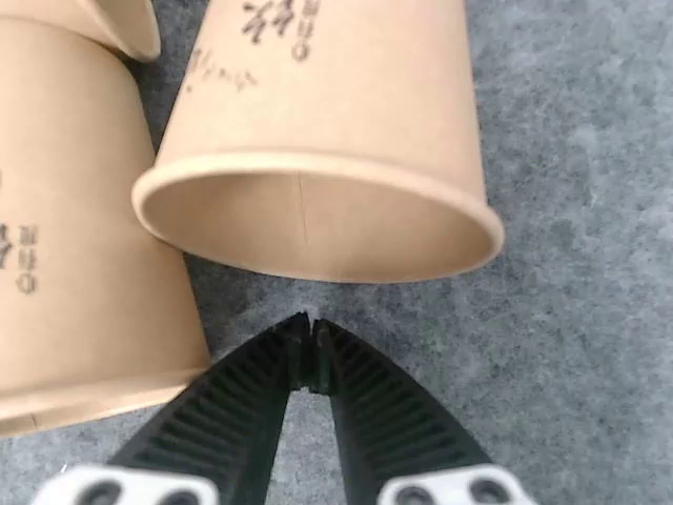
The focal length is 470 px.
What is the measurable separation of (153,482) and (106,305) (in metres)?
0.04

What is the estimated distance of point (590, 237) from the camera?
0.13 meters

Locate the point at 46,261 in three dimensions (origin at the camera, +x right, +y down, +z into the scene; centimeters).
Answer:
(-5.7, 0.2, 9.0)

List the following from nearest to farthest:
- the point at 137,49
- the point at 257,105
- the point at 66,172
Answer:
1. the point at 257,105
2. the point at 66,172
3. the point at 137,49

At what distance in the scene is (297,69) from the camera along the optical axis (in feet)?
0.25

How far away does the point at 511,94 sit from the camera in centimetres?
13.6

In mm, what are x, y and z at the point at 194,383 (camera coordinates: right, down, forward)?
(-31, 26, 96)

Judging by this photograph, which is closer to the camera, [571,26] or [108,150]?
[108,150]

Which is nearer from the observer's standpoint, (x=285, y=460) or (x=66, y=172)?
(x=66, y=172)

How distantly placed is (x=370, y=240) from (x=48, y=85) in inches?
3.28

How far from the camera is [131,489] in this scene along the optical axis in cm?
6.9

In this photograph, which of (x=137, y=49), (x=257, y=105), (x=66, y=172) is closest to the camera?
(x=257, y=105)

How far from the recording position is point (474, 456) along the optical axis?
0.268ft

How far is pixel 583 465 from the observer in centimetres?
12.5

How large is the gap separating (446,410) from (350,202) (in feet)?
0.21

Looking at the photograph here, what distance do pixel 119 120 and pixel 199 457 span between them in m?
0.08

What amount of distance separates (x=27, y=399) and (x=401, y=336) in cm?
8.7

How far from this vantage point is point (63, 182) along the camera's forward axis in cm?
9.7

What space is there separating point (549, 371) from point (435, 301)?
0.04 meters

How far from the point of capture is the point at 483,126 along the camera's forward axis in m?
0.14

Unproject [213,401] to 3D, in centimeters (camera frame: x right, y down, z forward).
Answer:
(-2.6, 2.9, 9.2)

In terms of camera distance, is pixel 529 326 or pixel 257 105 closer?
pixel 257 105

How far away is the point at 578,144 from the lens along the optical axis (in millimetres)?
132
